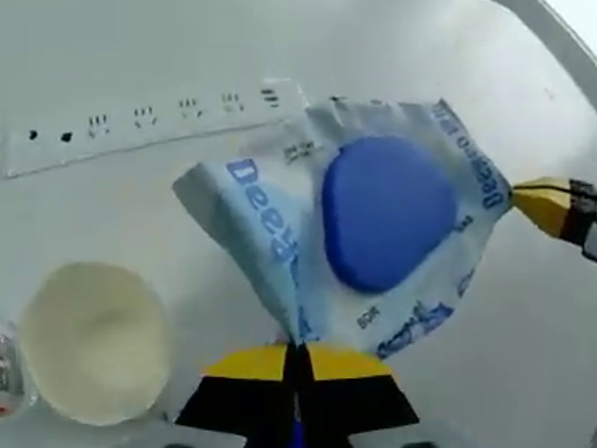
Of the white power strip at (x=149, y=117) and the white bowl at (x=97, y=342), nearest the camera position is the white bowl.
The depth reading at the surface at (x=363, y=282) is 0.147 m.
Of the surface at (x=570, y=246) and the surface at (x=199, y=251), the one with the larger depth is the surface at (x=570, y=246).
